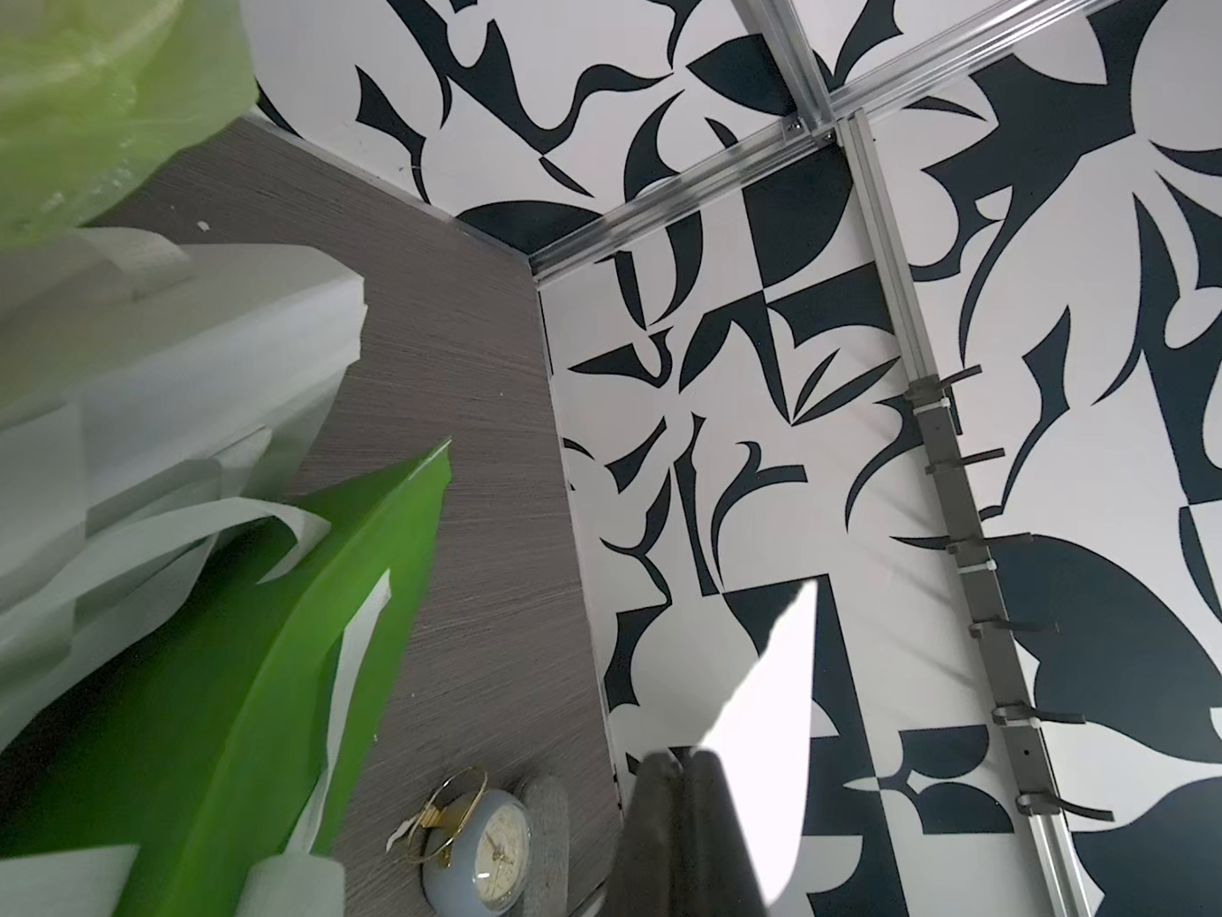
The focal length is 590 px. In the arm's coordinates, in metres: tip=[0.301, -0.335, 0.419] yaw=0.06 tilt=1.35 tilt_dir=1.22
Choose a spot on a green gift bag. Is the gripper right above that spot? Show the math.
Green gift bag: pixel (185, 772)
Where the gripper would land: (131, 843)
Gap right in the image ≈ 0.010 m
Gap up in the image ≈ 0.018 m
Image right, in the arm's axes = (cos(yaw), sin(yaw)) = (cos(0.06), sin(0.06)) = (0.998, 0.060)
Image up, in the arm's axes = (-sin(yaw), cos(yaw)) = (-0.060, 0.998)
Move = gap right * image right + gap up * image up = 0.010 * (0.998, 0.060) + 0.018 * (-0.060, 0.998) = (0.009, 0.019) m
Target = tip + move = (0.301, -0.335) + (0.009, 0.019) = (0.310, -0.316) m
Length of the move = sqrt(0.009^2 + 0.019^2) = 0.021 m
Lined up (within 0.02 m)? 0.021 >= 0.02, so no
